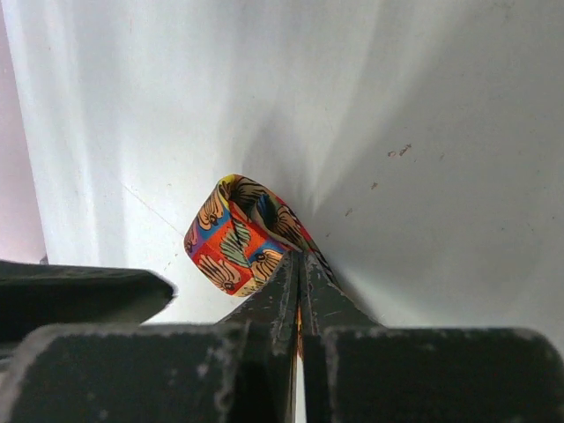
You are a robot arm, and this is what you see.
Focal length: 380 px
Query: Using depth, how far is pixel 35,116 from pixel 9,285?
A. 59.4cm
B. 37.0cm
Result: B.
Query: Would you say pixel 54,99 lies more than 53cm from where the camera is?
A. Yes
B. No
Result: B.
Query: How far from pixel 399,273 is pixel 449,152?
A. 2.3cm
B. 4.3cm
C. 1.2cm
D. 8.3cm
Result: B.
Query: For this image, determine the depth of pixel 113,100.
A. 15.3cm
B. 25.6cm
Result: B.
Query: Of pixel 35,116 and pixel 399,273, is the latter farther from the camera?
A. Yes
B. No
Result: B.
